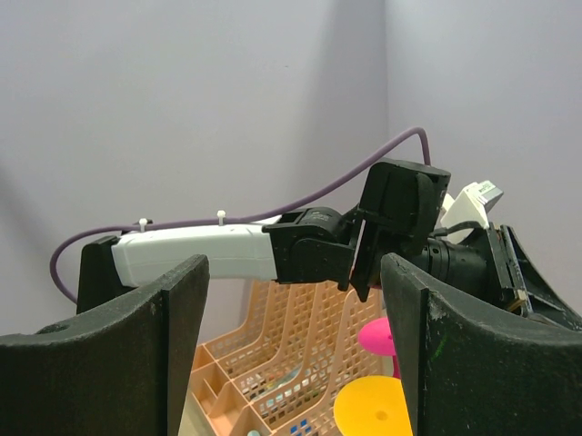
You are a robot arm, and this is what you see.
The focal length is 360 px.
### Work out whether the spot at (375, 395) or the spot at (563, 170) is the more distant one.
the spot at (563, 170)

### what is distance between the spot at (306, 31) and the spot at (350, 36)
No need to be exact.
126 mm

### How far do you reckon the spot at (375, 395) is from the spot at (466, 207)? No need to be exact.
210 mm

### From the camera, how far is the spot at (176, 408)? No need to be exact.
111 mm

